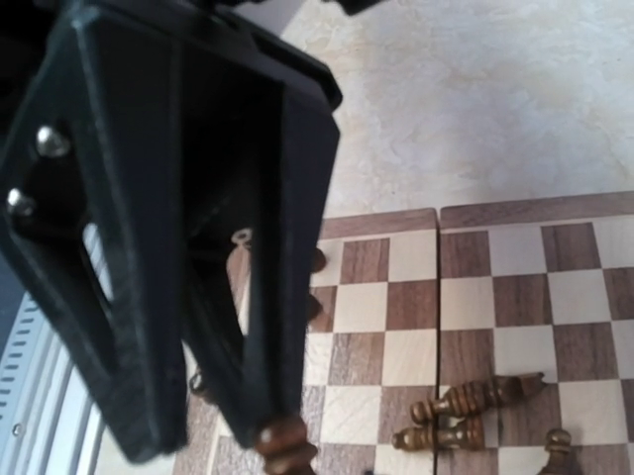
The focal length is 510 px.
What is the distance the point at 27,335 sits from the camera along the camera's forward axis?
0.392 metres

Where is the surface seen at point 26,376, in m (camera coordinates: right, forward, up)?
(-0.231, 0.368, -0.112)

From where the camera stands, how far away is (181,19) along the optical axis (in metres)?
0.103

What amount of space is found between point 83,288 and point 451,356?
195 mm

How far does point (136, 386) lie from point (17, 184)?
5.5cm

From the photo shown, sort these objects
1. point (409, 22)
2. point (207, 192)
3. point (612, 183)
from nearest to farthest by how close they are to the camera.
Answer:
point (207, 192)
point (612, 183)
point (409, 22)

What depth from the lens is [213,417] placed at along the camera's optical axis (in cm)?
27.5

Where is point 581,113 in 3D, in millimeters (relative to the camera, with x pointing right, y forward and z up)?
(197, 339, 91)

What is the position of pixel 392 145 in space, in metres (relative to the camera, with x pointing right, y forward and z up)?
(0.062, 0.382, 0.071)

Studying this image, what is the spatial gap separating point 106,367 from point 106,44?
5.9cm

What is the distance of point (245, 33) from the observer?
125mm

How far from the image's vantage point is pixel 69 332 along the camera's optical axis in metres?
0.094

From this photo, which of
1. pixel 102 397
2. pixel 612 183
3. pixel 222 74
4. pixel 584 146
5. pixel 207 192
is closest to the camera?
pixel 102 397

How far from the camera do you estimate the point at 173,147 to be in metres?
0.089

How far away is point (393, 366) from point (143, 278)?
200 millimetres

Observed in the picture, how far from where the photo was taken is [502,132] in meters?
0.354

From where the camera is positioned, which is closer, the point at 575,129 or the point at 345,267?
the point at 345,267

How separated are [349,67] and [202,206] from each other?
1.204 ft

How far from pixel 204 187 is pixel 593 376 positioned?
0.660 ft

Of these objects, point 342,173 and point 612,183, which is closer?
point 612,183

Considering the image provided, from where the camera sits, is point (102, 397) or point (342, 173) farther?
point (342, 173)

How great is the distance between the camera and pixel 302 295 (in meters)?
0.107

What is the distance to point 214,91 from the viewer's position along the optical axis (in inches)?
4.42
